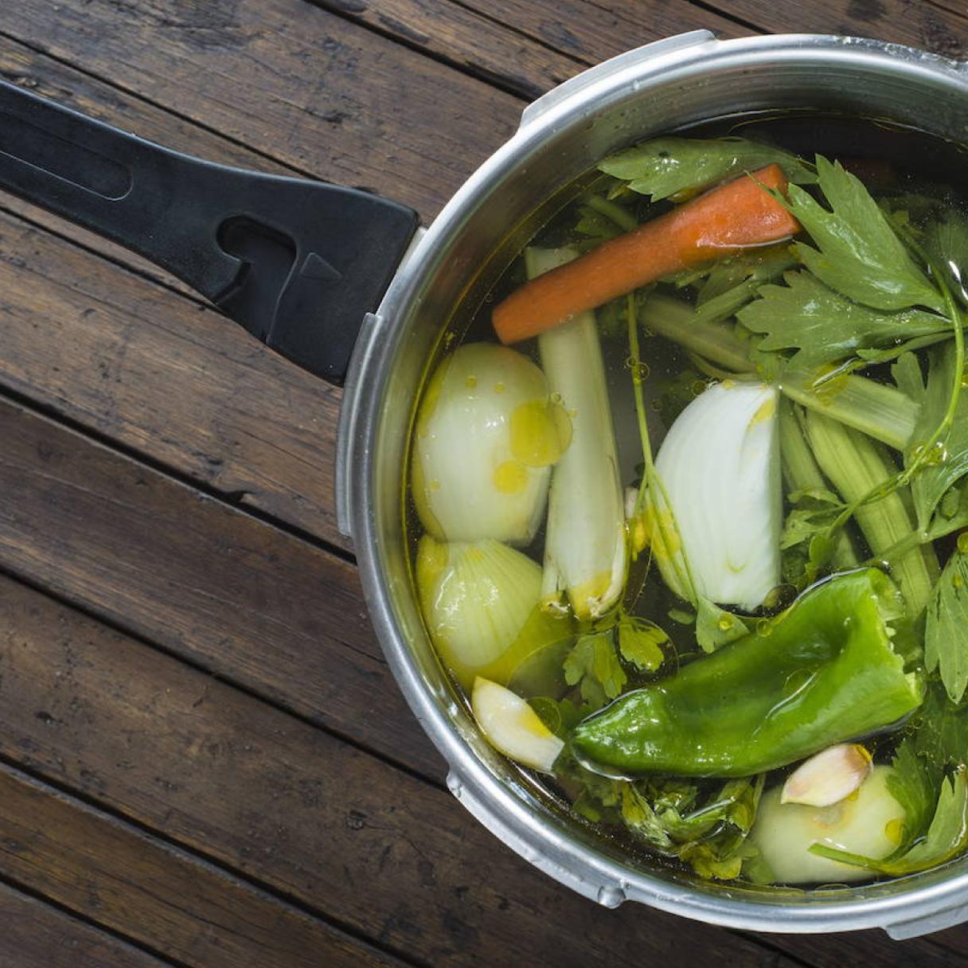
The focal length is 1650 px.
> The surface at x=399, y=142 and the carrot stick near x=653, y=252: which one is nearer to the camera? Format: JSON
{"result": "carrot stick near x=653, y=252"}
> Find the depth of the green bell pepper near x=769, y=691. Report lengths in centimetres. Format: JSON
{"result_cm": 53.6}
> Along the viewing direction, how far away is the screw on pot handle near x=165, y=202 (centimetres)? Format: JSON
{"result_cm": 49.2}
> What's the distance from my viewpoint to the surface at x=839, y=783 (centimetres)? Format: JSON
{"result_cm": 53.4}
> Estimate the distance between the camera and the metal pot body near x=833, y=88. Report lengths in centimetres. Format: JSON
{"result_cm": 53.4}
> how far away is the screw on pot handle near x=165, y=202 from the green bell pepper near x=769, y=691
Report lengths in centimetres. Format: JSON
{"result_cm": 24.1}
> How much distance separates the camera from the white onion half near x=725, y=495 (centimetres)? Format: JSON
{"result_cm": 53.8}
